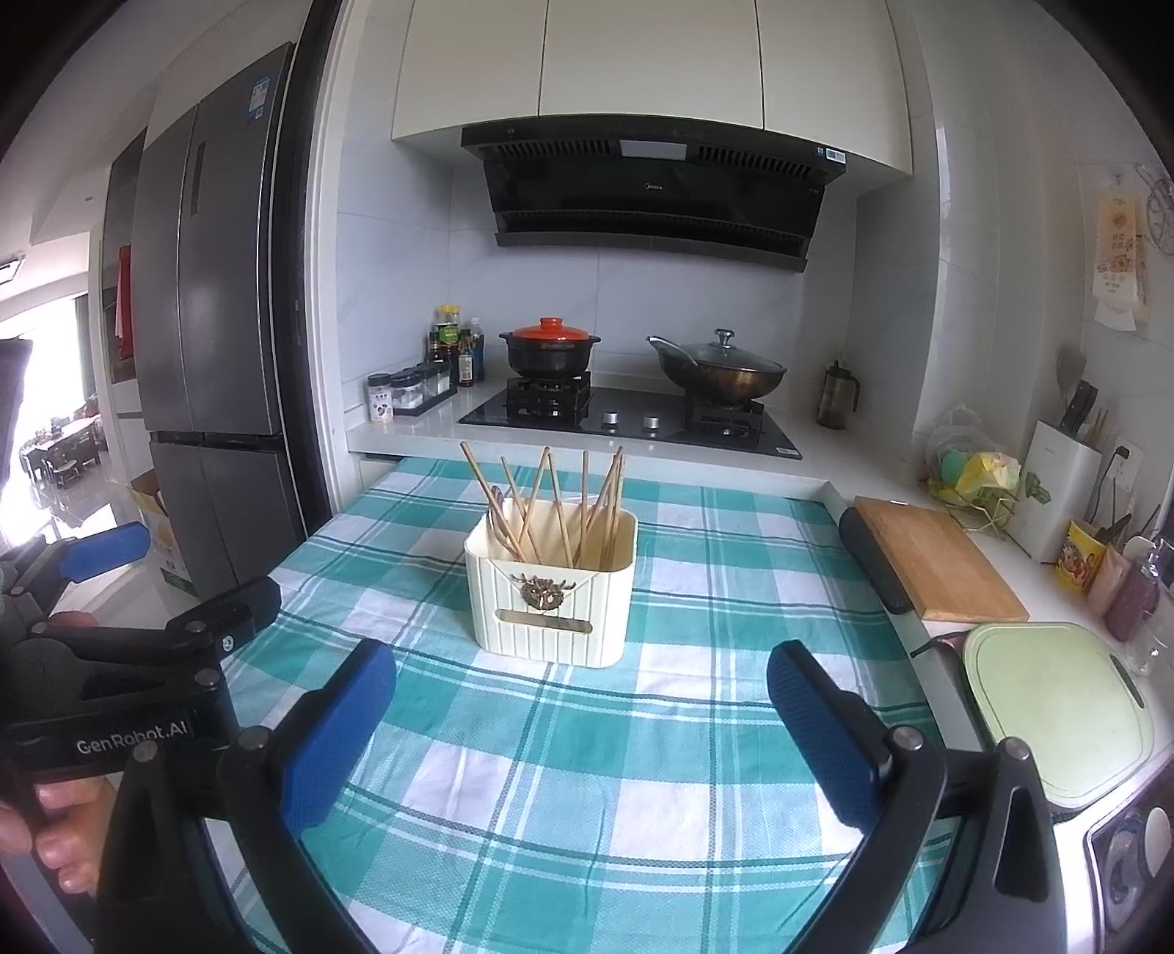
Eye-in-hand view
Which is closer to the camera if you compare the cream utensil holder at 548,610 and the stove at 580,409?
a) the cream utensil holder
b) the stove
a
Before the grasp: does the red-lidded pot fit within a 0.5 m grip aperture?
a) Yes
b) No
a
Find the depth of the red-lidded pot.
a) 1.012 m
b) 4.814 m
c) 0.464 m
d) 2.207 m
a
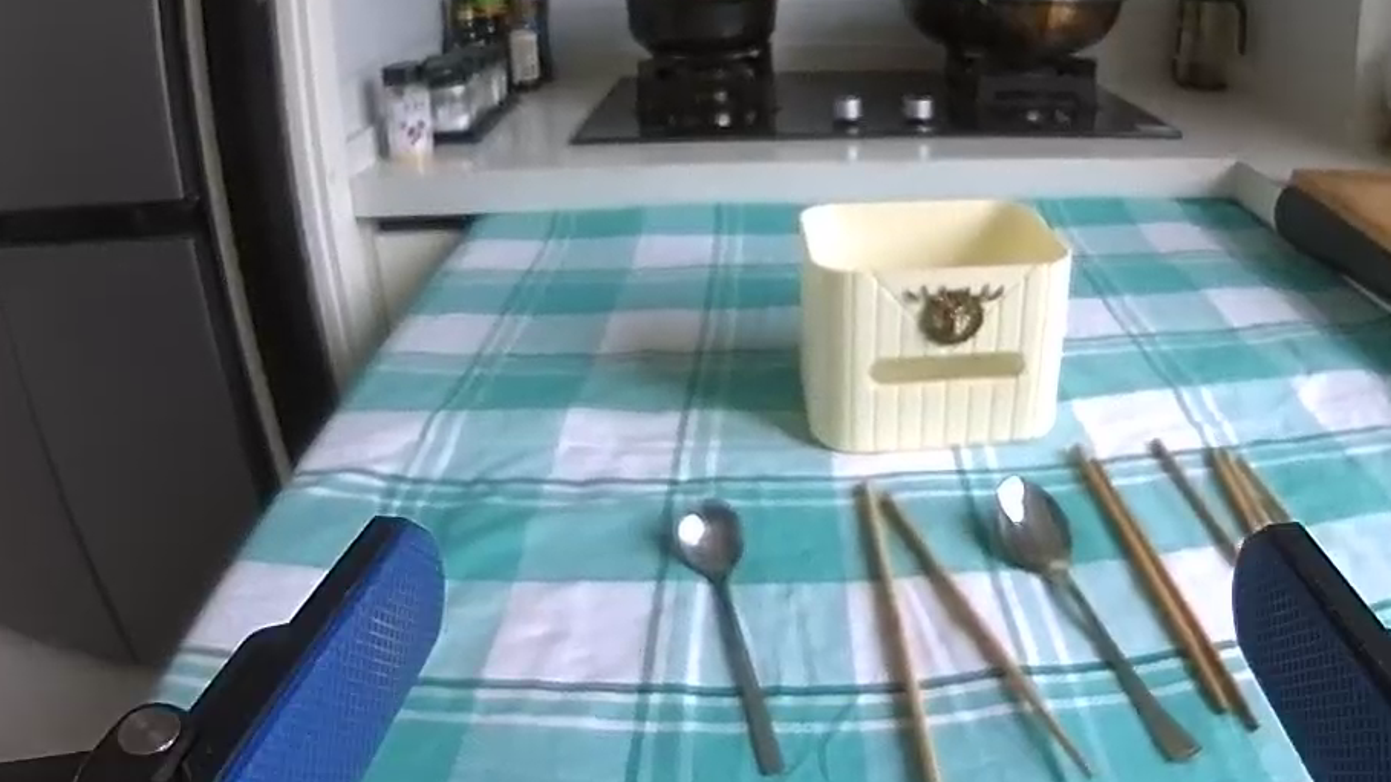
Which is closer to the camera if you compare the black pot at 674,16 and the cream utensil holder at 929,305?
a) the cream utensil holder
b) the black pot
a
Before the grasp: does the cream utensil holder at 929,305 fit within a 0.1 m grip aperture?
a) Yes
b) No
b
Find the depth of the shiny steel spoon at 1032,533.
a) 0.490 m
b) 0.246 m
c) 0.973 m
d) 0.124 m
a
